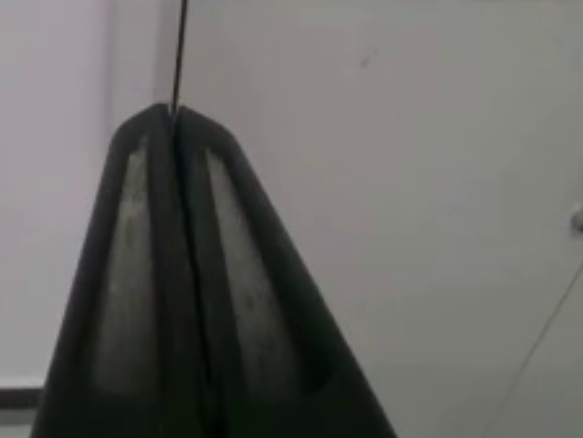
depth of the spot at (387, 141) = 47.2 cm
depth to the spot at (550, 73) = 46.9 cm
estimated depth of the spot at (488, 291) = 59.2 cm
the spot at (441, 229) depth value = 53.5 cm
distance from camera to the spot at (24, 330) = 96.8 cm
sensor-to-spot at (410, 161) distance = 48.8 cm
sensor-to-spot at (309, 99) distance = 43.7 cm
